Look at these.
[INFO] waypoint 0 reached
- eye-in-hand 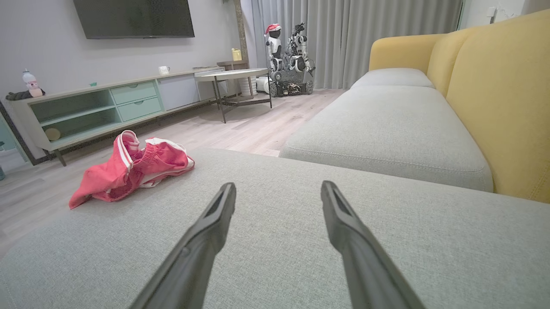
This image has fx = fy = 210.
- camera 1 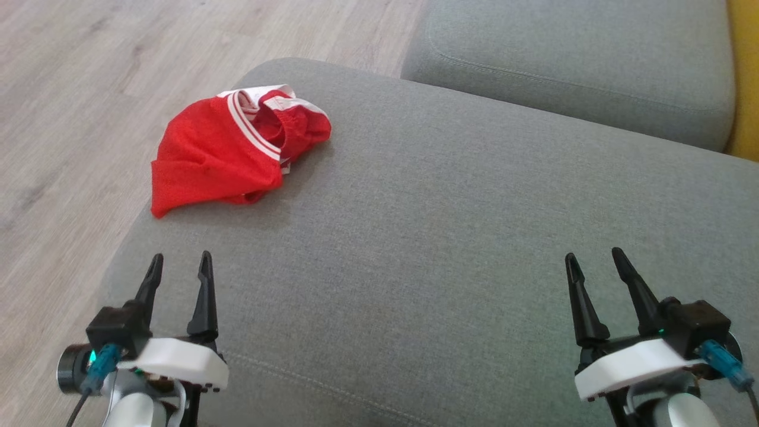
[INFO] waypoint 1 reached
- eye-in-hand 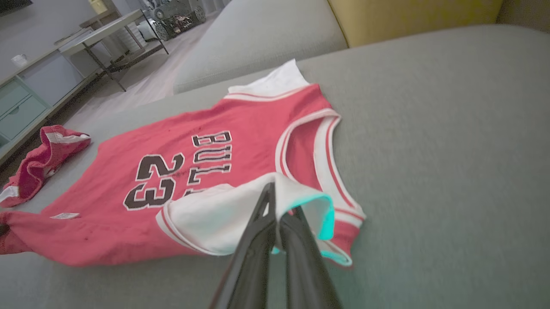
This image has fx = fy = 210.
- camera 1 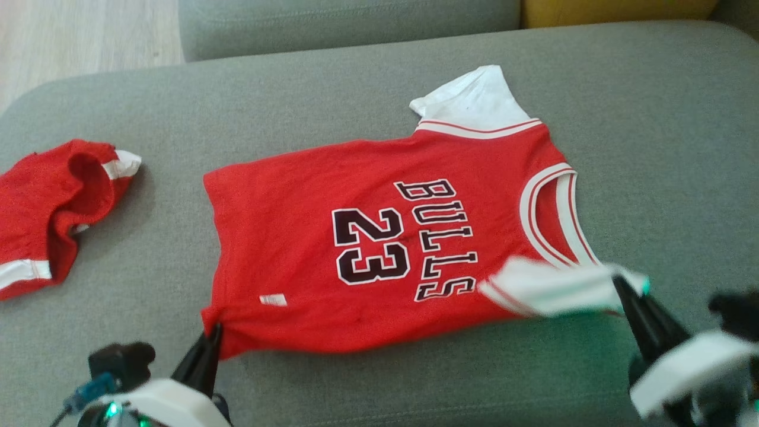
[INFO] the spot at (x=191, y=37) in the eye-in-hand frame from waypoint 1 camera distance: 249.2 centimeters
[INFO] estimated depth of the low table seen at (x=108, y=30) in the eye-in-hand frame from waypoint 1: 168.0 centimeters
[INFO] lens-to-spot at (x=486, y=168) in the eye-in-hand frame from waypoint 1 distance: 18.7 centimeters
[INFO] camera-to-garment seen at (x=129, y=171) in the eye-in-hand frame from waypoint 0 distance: 39.2 centimeters
